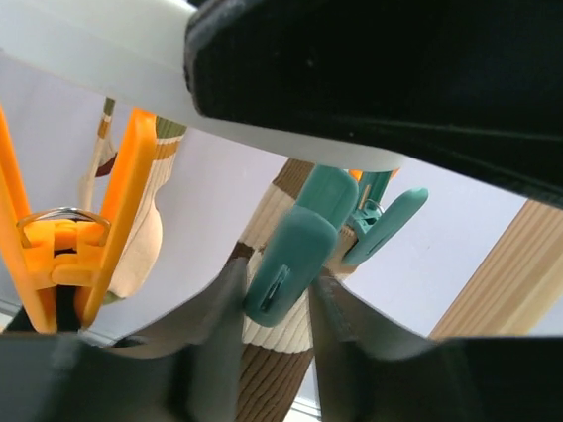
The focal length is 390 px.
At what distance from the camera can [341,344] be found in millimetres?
72

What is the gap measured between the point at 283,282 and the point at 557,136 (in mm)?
82

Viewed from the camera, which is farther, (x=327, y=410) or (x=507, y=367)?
(x=327, y=410)

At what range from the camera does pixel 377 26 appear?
44mm

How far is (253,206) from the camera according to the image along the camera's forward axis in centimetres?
49.1

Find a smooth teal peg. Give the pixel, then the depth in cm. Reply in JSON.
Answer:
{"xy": [295, 246], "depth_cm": 11.2}

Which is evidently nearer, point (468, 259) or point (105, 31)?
point (105, 31)

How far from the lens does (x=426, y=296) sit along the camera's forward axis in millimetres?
536

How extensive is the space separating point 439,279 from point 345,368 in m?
0.507

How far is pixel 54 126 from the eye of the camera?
46.8 centimetres

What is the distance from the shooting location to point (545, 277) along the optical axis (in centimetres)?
19.5

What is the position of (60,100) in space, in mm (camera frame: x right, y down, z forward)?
(-259, -130, 456)

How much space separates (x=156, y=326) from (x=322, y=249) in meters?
0.050

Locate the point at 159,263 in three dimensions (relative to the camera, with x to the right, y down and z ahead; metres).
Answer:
(-0.166, 0.071, 0.524)

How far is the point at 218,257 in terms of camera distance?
0.518 meters

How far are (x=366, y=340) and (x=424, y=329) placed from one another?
0.542 meters

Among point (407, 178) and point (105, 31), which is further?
point (407, 178)

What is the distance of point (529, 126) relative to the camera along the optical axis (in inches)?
1.98
